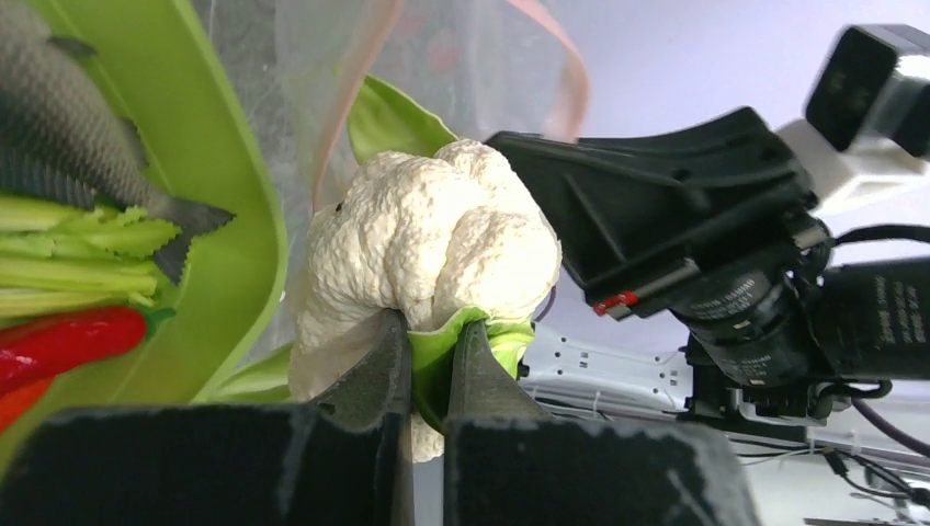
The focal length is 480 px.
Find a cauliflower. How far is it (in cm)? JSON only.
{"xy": [434, 243], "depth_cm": 13.6}
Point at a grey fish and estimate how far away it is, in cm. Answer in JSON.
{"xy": [72, 152], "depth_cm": 21.8}
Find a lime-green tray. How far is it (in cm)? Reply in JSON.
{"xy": [156, 71], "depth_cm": 24.5}
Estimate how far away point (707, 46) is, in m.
0.586
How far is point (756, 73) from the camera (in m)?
0.577
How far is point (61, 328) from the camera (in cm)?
22.3
